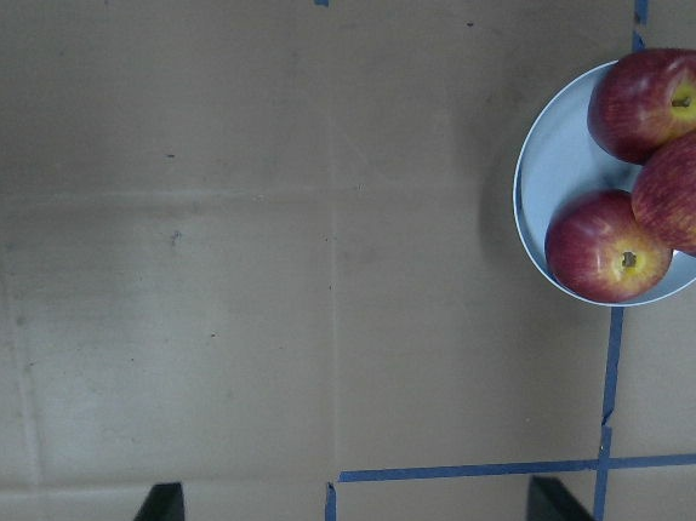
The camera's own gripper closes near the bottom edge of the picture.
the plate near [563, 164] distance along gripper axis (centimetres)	28.0
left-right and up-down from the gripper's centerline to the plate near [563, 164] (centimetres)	right: 18.0, then up: 13.0
